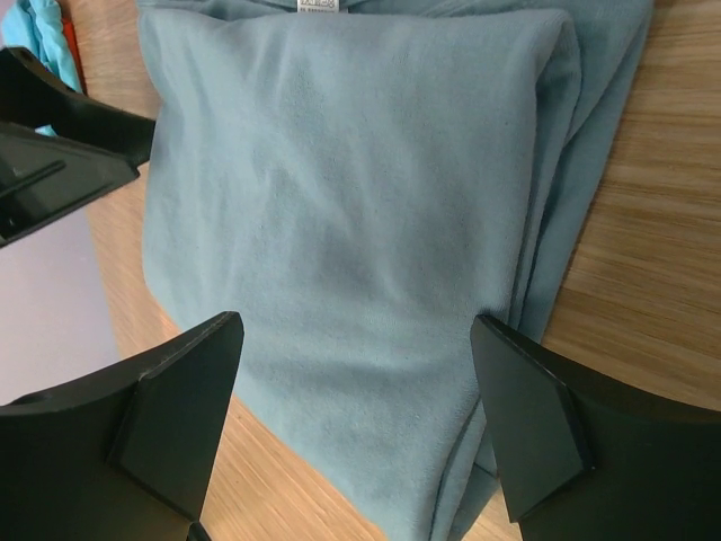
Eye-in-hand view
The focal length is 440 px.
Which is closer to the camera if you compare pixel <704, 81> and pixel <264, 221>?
pixel <704, 81>

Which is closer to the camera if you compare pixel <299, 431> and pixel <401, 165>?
pixel <401, 165>

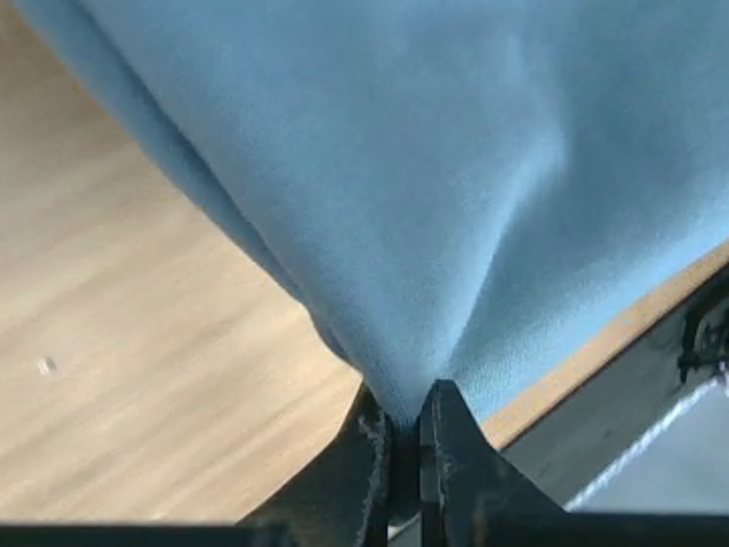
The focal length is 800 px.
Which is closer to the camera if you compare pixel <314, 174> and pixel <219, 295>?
pixel <314, 174>

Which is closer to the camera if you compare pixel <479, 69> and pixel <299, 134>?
pixel <299, 134>

